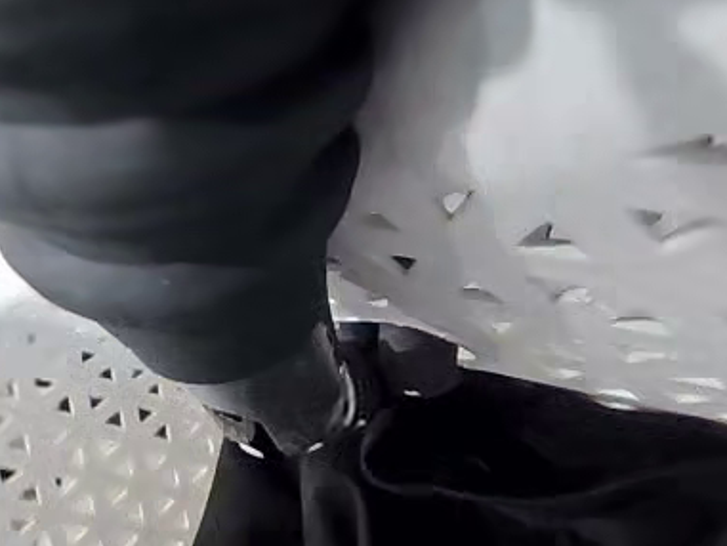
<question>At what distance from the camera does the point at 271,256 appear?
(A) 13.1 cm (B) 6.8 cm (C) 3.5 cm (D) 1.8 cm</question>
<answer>(B)</answer>
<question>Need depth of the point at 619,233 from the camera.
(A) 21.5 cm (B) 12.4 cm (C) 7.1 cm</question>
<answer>(C)</answer>
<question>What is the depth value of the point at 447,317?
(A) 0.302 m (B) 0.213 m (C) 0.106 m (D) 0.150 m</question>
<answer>(C)</answer>
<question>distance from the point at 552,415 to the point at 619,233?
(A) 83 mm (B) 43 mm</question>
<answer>(A)</answer>
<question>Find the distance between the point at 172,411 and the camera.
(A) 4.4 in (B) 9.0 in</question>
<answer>(B)</answer>
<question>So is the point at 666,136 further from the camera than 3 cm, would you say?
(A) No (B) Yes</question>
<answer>(B)</answer>
